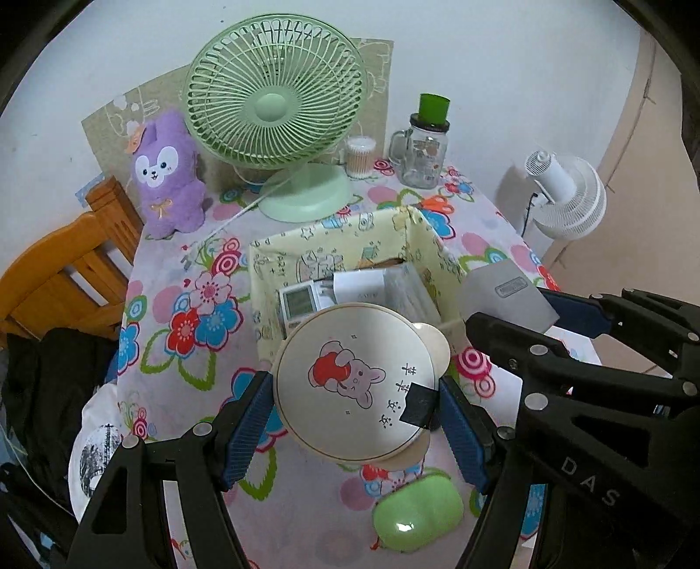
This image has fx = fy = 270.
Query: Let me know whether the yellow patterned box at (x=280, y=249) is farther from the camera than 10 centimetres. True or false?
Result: True
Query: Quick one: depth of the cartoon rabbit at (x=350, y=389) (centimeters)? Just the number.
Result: 11.2
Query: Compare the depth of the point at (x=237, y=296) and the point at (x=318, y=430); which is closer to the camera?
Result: point at (x=318, y=430)
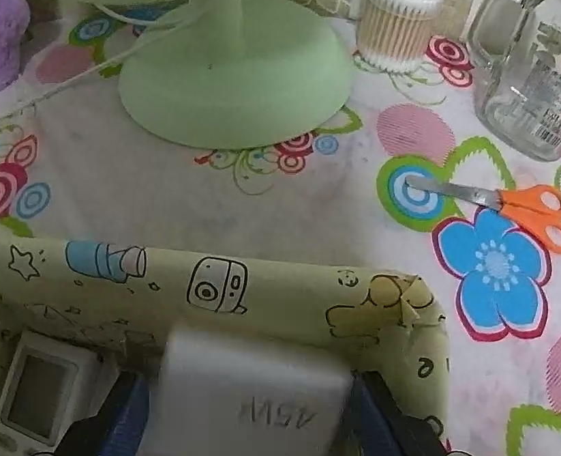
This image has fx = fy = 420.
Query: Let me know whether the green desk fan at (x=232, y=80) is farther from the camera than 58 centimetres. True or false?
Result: False
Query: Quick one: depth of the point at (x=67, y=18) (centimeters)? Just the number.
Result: 35.3
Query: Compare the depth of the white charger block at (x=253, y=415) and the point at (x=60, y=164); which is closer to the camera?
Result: white charger block at (x=253, y=415)
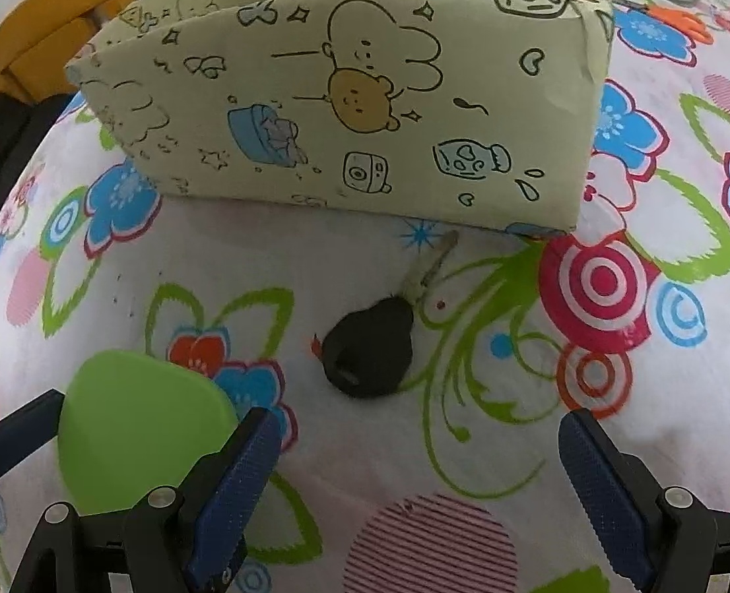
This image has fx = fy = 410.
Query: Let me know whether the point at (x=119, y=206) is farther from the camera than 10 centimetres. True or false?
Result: True
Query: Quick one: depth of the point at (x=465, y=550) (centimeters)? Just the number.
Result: 11.3
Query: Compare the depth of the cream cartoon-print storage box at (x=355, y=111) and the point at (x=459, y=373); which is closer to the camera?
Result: cream cartoon-print storage box at (x=355, y=111)
